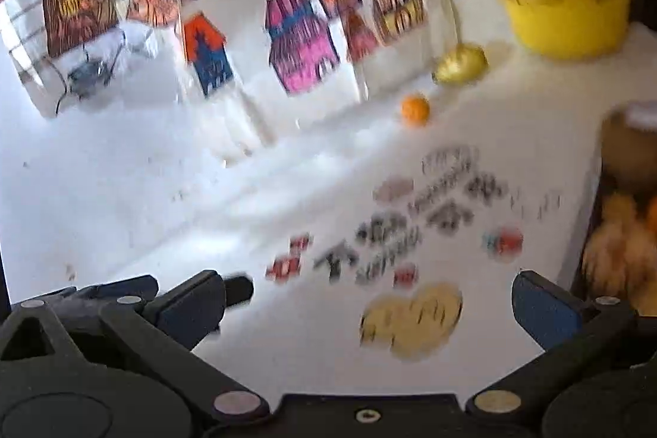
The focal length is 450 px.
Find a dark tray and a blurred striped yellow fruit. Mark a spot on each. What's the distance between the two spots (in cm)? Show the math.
Dark tray: pixel (596, 210), depth ≈ 30.5 cm
Blurred striped yellow fruit: pixel (461, 64), depth ≈ 54.0 cm
Difference in the image plane ≈ 17.2 cm
Depth difference = 54.0 − 30.5 = 23.5 cm
Total distance = √(difference in the image plane² + depth difference²) = √(17.2² + 23.5²) = 29.1 cm
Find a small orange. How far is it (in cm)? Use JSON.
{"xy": [415, 109], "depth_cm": 49.8}
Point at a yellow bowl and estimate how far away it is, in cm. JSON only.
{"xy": [572, 20], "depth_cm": 48.4}
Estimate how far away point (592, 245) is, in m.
0.25
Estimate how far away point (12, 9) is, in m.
0.27
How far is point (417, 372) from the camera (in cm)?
25.0
